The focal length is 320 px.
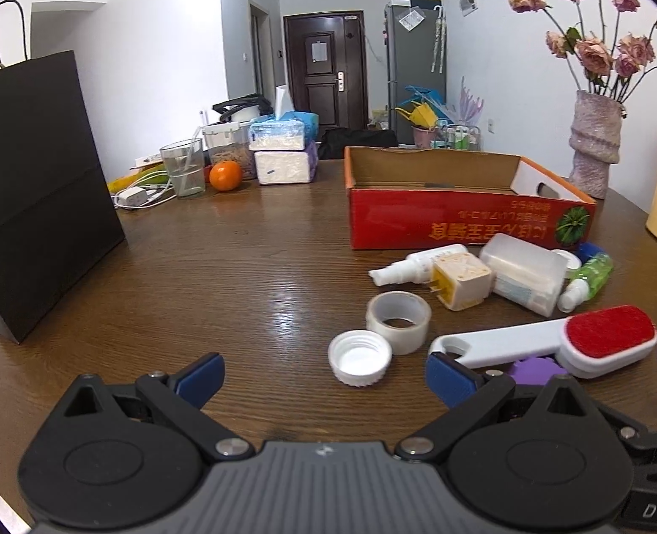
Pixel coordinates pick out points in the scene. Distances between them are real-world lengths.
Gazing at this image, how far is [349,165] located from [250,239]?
0.155 m

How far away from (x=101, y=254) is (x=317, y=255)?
1.062 feet

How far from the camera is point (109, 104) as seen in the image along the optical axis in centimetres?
241.7

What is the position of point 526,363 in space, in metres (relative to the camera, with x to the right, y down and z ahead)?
(0.136, 0.065, 0.178)

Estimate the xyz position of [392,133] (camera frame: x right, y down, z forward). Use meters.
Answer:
(0.371, -0.777, 1.694)

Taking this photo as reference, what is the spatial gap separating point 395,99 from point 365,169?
2.715m

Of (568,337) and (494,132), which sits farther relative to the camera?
(494,132)

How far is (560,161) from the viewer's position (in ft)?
3.284

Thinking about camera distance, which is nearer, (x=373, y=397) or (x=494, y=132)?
(x=373, y=397)

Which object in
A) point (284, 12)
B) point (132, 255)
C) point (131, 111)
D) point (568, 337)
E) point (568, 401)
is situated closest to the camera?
point (568, 401)

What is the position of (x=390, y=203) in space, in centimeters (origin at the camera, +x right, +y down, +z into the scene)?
(6.3, -6.4, 31.3)

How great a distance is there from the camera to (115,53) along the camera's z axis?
2.101 metres

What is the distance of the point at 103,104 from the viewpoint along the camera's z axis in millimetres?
2411

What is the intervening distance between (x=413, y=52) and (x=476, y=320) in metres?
3.125

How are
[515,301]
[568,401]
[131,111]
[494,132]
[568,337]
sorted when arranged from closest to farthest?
[568,401]
[568,337]
[515,301]
[494,132]
[131,111]

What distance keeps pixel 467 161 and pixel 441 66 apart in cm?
277.8

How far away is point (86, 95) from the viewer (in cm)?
233.5

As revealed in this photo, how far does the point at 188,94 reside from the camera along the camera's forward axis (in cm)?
239.1

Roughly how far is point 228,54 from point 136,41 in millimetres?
1026

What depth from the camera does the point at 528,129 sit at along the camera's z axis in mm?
1230

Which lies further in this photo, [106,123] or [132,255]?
[106,123]

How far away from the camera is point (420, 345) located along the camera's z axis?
0.223 metres

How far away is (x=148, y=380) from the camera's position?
8.1 centimetres
